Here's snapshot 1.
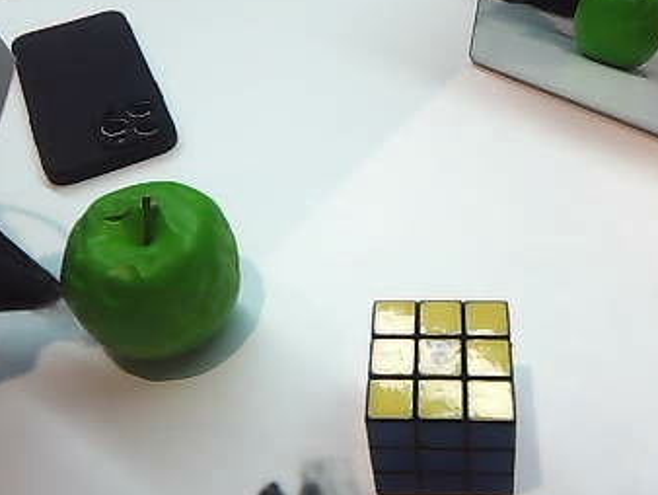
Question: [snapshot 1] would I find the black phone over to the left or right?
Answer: left

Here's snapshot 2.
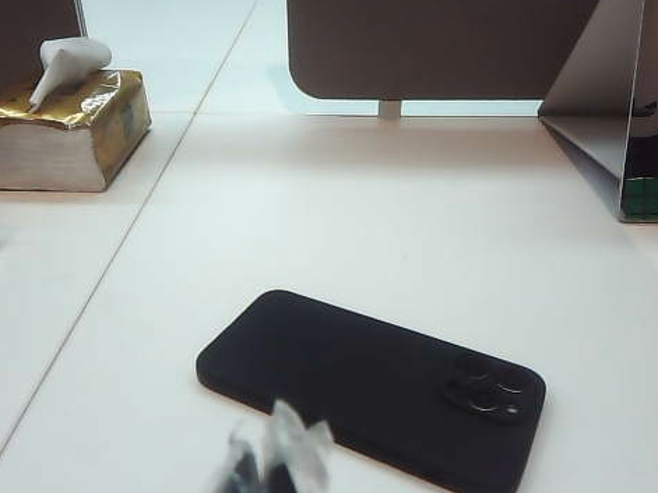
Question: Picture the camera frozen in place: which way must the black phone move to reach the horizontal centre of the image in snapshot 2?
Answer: left

